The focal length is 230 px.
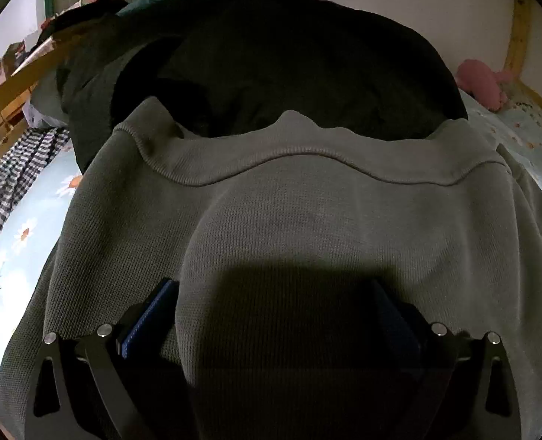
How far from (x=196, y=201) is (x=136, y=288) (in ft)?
0.218

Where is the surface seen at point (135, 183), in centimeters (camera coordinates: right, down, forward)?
(-9.0, -2.4, 13.2)

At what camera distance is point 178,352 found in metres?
0.086

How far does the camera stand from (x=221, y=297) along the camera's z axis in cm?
9.9

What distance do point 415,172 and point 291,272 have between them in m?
0.124

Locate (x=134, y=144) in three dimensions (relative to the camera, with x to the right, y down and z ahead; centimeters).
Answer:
(-9.8, -5.4, 13.6)

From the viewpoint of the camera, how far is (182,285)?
10.4cm

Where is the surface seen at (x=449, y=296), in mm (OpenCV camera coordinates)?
(105, 45, 97)

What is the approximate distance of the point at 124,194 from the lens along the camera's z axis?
123 millimetres

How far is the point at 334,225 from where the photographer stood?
0.123m

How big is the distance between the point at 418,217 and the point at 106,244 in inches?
7.60

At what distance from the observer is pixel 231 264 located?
0.107 m

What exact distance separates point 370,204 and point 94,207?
6.63 inches

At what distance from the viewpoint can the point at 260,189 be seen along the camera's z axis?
0.130 m

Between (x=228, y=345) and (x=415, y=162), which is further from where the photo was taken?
(x=415, y=162)

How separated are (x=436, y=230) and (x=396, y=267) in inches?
1.65

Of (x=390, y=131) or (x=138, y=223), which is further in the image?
(x=390, y=131)

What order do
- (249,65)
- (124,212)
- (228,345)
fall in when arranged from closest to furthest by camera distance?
(228,345) < (124,212) < (249,65)

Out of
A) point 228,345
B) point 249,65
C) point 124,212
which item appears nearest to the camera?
point 228,345

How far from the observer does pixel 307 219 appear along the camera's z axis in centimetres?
12.2

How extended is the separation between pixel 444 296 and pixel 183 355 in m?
0.140

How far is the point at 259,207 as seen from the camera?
0.402ft
